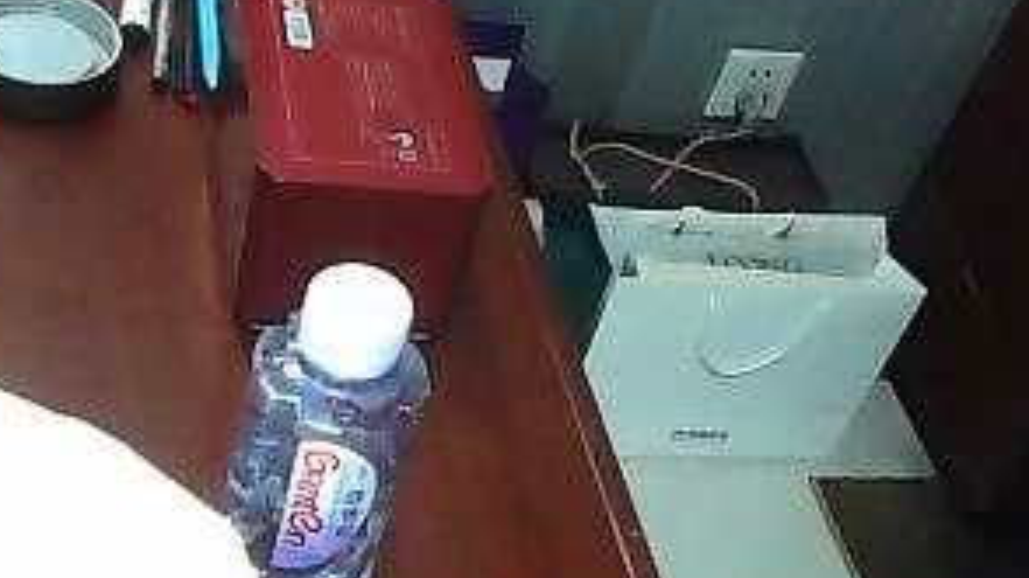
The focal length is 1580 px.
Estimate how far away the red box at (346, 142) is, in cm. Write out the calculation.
True size ≈ 10.5 cm
Endpoints: (255, 144), (493, 141)
Size in pixels = √((493 − 255)² + (144 − 141)²) = 238 px
Depth = focal length × true size / size in pixels = 1580 × 10.5 / 238 = 69.7 cm
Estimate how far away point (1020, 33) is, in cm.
167.3
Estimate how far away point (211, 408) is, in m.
0.681
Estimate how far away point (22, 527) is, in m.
0.455
